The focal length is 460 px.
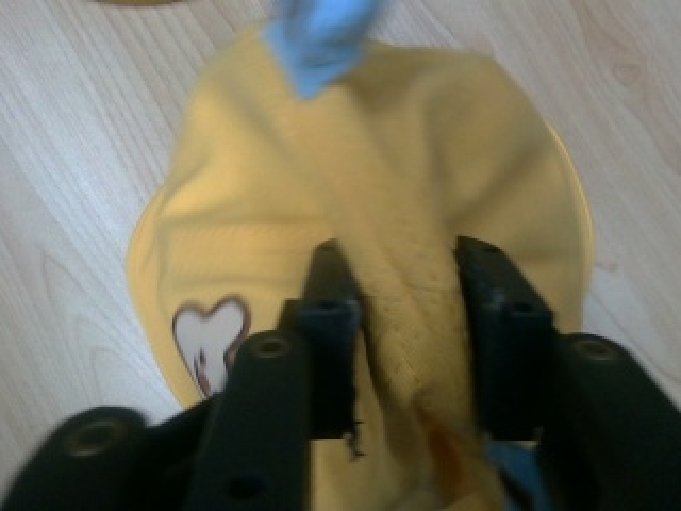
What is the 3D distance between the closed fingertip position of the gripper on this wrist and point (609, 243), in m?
0.16

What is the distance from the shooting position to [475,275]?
8.6 cm

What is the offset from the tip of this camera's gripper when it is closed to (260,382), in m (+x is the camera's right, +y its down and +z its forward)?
(-0.024, 0.011, -0.049)

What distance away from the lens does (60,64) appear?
211mm

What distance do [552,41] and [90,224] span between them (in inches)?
9.24

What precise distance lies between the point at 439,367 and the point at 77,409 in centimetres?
18.4

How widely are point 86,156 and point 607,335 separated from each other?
0.26m

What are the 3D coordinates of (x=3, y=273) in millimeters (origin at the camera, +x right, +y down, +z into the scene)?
(-146, 8, 205)

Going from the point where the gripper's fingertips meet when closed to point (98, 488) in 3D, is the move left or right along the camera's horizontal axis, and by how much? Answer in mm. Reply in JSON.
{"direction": "left", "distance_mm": 39}

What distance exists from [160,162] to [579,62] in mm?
207

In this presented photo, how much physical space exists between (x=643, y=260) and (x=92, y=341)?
0.26m

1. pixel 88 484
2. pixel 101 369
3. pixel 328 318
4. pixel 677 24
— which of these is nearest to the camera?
pixel 88 484

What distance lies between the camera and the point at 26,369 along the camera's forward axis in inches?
8.02

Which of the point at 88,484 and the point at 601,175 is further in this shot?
the point at 601,175

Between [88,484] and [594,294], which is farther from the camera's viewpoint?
[594,294]

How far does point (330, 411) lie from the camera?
8.1cm

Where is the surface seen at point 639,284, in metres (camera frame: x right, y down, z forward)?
(0.147, 0.014, 0.220)

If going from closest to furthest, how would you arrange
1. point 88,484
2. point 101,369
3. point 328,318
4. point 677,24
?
point 88,484
point 328,318
point 101,369
point 677,24

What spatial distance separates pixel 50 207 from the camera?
20.7 cm

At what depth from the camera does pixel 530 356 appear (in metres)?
0.07

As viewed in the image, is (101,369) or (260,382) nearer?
(260,382)

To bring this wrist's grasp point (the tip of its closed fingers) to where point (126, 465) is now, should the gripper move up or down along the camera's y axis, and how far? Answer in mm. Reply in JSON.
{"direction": "down", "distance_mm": 17}

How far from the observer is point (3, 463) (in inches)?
7.93

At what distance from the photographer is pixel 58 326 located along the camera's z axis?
20.5 centimetres

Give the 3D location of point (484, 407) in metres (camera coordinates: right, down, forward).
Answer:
(0.025, 0.027, 0.079)

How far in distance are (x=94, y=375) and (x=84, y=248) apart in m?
0.06

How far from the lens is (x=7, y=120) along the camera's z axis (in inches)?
8.21
